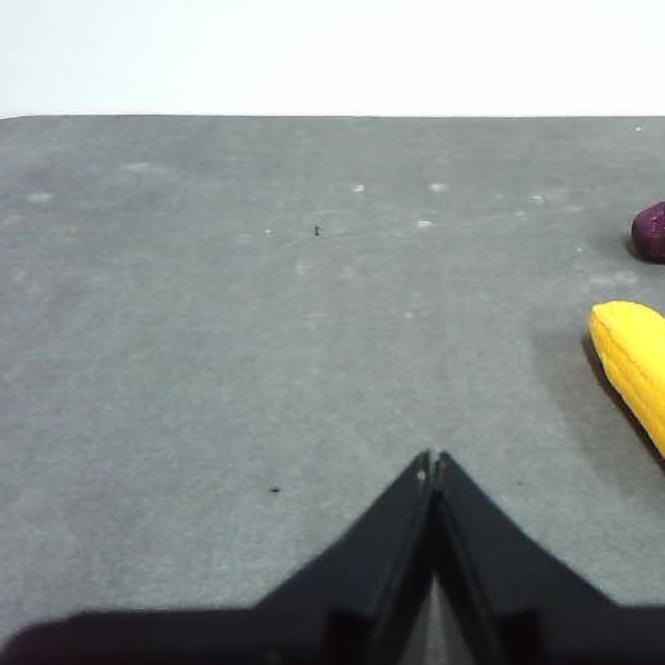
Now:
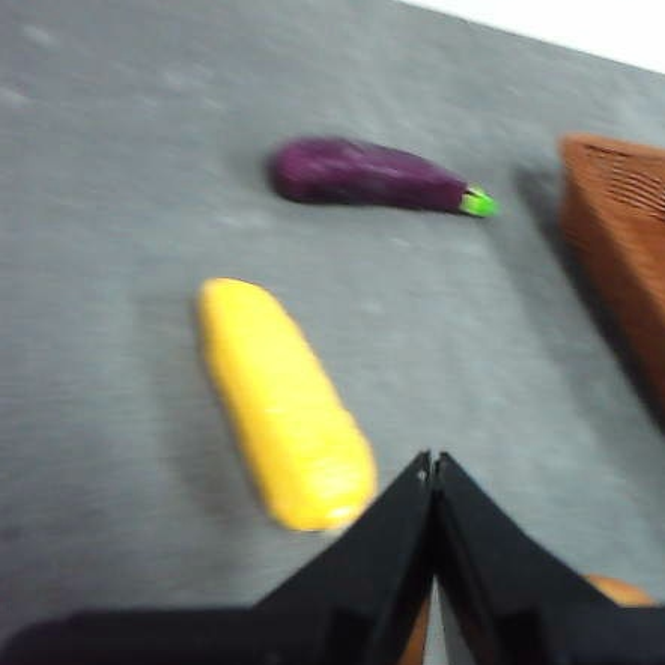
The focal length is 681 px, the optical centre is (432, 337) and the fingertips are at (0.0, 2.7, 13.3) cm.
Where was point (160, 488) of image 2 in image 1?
[576, 471]
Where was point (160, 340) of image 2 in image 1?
[556, 364]
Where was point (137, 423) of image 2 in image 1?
[545, 423]
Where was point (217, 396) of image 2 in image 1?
[619, 401]
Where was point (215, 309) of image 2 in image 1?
[604, 322]
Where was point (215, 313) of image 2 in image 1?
[605, 325]
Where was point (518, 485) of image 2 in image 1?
out of view
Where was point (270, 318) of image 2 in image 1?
[658, 324]
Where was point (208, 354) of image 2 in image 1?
[603, 364]
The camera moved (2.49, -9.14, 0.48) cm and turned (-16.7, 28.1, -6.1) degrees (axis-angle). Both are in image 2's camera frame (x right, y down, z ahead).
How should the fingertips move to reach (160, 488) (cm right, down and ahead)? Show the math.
In image 1: (576, 471)
Lens distortion: small
Without the rotation = (576, 471) rotated by (16.7, -28.1, 6.1) degrees = (229, 264)
Disparity in y = 264 - 488 = -224 px
Pixels from centre = 264 - 337 = -73 px
Depth = (focal length · move down - pixels from centre · move ahead) / disparity = (681 · (-9.14) - (-73) · 0.48) / (-224) = (-6224.34 - (-35.04)) / (-224) = -6189.3 / (-224) = 27.6 cm
Right of the camera = (x - centre x) · depth / focal length = (160 - 432) · 27.6 / 681 = -11.0 cm
Down from the camera = (y - centre y) · depth / focal length = (488 - 337) · 27.6 / 681 = 6.1 cm
From the fingertips = (right, down, depth) - fingertips = (-11.0, 6.1, 27.6) - (0.0, 2.7, 13.3) = (-11.0, 3.4, 14.3) cm
Would the fingertips close on that exact spot? no
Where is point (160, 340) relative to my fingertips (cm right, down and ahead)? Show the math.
In image 1: (556, 364)
Lens distortion: small
Without the rotation = (556, 364) rotated by (16.7, -28.1, 6.1) degrees = (218, 150)
Disparity in y = 150 - 340 = -190 px
Pixels from centre = 150 - 337 = -187 px
Depth = (focal length · move down - pixels from centre · move ahead) / disparity = (681 · (-9.14) - (-187) · 0.48) / (-190) = (-6224.34 - (-89.76)) / (-190) = -6134.58 / (-190) = 32.3 cm
Right of the camera = (x - centre x) · depth / focal length = (160 - 432) · 32.3 / 681 = -12.9 cm
Down from the camera = (y - centre y) · depth / focal length = (340 - 337) · 32.3 / 681 = 0.1 cm
From the fingertips = (right, down, depth) - fingertips = (-12.9, 0.1, 32.3) - (0.0, 2.7, 13.3) = (-12.9, -2.6, 19.0) cm
Would the fingertips close on that exact spot? no
